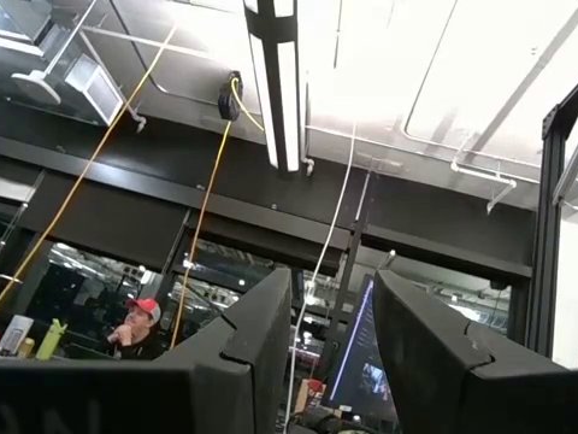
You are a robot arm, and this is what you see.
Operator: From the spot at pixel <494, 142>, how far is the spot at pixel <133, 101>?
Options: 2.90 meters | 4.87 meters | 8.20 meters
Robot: 2.90 meters
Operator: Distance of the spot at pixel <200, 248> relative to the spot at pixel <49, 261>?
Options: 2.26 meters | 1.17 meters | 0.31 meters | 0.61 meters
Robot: 1.17 meters
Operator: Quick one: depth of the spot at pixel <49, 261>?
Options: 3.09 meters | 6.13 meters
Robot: 3.09 meters
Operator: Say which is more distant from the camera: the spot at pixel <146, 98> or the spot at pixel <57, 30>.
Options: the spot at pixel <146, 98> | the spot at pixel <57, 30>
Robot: the spot at pixel <146, 98>
